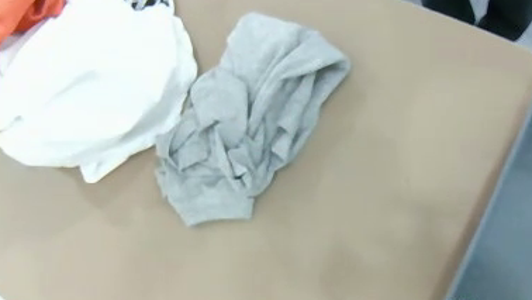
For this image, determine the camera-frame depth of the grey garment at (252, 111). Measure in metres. About 0.557 m.
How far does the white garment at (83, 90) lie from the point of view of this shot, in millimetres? Looks like 516 mm.
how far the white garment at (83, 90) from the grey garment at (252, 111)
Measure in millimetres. My estimate is 192 mm.
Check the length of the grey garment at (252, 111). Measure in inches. Estimated 10.4 in.
